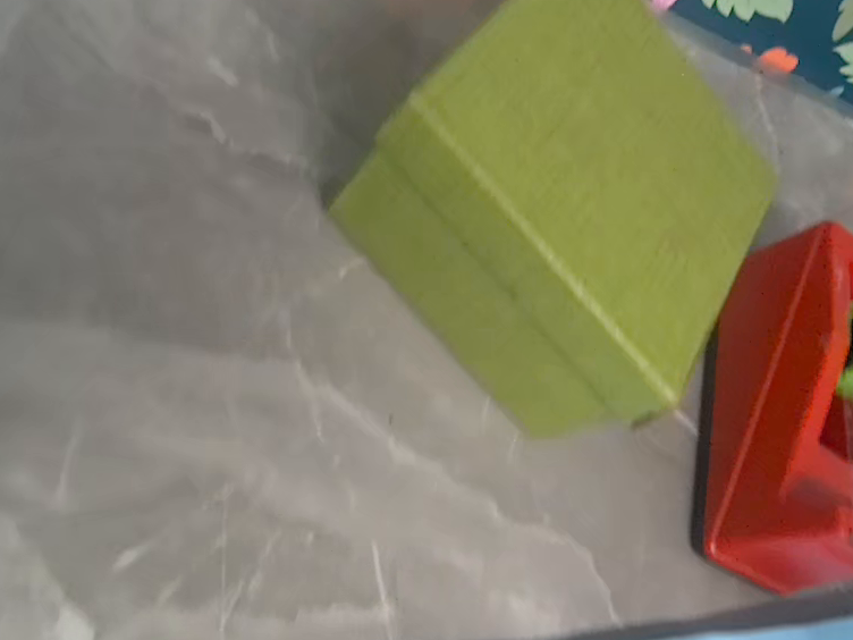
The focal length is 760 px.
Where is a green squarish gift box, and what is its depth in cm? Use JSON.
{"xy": [554, 201], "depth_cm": 25.2}
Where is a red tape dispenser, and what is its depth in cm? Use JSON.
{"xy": [811, 329], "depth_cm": 34.5}
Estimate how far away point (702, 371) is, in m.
0.388
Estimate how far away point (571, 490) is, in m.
0.326
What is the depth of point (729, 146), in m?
0.312
